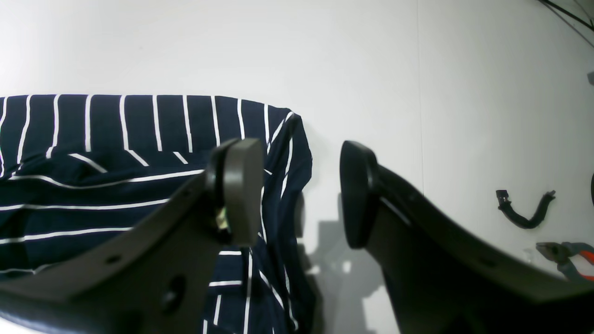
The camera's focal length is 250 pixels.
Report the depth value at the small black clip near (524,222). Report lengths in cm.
about 34.9cm

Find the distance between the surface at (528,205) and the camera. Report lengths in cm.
about 35.6cm

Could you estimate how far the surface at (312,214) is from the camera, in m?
about 0.285m

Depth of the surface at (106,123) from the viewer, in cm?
about 24.5cm

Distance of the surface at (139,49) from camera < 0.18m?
no

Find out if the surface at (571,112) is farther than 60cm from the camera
no

